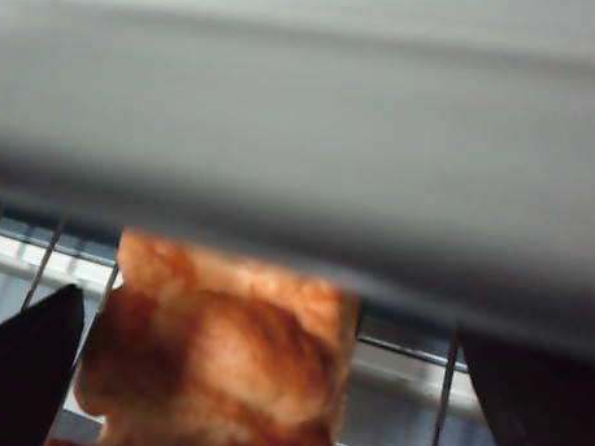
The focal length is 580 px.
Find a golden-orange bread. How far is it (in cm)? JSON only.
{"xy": [216, 358], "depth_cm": 10.4}
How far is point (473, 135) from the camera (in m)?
0.125
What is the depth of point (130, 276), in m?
0.117
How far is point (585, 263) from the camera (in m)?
0.116
